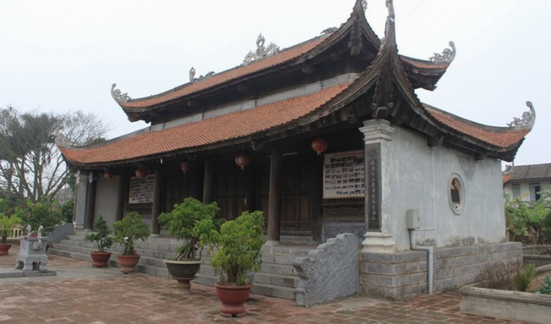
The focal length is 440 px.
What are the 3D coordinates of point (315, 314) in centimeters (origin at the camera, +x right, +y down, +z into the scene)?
(56, 214, 616)

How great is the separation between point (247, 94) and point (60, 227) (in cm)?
912

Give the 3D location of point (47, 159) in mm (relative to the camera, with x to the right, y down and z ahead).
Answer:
(-16014, -205, 30797)

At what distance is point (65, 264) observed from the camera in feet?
40.2

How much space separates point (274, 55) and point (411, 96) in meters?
7.83

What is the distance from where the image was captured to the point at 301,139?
9164mm

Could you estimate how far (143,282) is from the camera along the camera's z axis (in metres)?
9.09

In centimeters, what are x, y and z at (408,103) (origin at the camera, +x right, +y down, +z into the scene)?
(230, -100, 759)

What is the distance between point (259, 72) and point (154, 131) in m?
6.16

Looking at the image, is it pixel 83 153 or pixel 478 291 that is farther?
pixel 83 153

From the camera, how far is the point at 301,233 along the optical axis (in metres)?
10.4

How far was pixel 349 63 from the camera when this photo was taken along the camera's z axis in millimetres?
10352

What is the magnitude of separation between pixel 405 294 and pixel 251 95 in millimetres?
7447

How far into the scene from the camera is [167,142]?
42.7 ft

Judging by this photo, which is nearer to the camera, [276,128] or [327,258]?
[327,258]

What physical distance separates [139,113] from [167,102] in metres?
2.03

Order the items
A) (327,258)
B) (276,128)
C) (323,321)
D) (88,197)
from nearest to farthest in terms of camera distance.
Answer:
(323,321) → (327,258) → (276,128) → (88,197)

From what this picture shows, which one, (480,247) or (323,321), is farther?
(480,247)

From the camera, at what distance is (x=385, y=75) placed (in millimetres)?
7070

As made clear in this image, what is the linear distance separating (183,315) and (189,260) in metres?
1.98

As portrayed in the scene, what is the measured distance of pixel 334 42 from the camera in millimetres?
9898

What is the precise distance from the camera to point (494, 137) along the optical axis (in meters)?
12.0

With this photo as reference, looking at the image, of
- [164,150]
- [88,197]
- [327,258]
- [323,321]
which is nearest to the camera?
[323,321]
